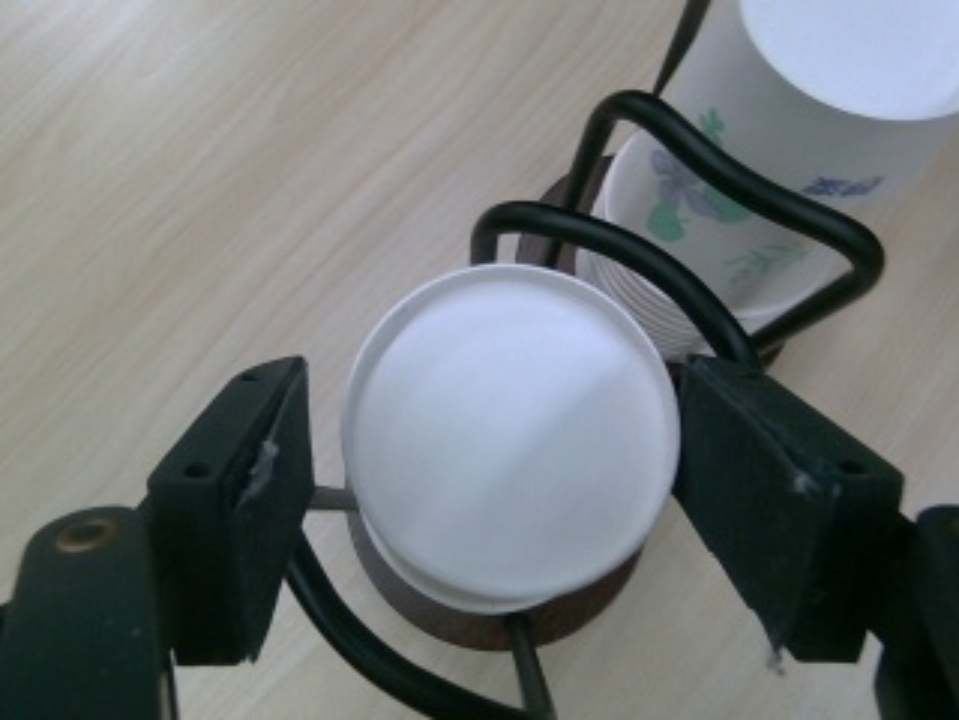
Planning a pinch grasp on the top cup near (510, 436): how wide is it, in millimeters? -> Maybe 50 mm.
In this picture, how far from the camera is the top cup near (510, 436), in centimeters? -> Maybe 9.0 cm.
